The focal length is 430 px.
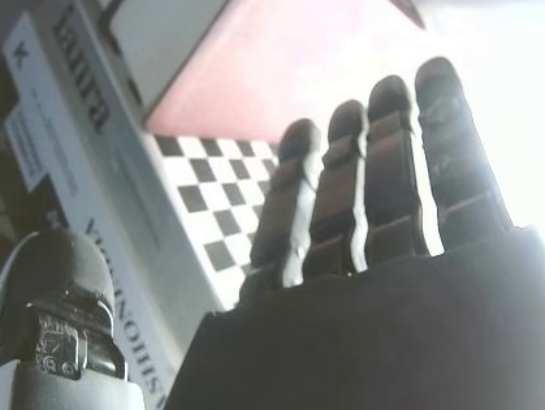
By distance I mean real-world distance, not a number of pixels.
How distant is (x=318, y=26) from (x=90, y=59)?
0.370 ft

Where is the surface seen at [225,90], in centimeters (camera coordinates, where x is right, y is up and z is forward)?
(-2.2, 5.5, 20.8)

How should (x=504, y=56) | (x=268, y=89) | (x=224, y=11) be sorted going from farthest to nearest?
(x=504, y=56)
(x=268, y=89)
(x=224, y=11)

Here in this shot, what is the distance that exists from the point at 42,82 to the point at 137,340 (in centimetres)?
14.8

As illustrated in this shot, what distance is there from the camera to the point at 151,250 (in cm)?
20.2

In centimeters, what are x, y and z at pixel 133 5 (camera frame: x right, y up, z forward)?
(-6.1, 8.8, 19.5)

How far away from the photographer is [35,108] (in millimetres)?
248

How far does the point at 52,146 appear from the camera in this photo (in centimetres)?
24.0

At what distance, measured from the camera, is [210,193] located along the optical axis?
0.709 ft

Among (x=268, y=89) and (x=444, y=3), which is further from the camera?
(x=444, y=3)

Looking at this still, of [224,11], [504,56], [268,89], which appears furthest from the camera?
[504,56]

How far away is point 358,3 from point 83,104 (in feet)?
0.47

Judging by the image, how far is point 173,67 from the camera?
180 mm

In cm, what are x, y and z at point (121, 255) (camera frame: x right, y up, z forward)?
(-7.0, -2.4, 20.9)

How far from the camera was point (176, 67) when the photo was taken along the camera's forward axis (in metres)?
0.18

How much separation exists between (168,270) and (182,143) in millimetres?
64

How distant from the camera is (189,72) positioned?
0.597 ft

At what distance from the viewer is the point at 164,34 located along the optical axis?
183 millimetres

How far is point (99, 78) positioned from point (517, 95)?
341mm

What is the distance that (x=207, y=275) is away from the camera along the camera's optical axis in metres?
0.19

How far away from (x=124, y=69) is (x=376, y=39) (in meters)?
0.13

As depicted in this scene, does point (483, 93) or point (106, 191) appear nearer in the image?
point (106, 191)
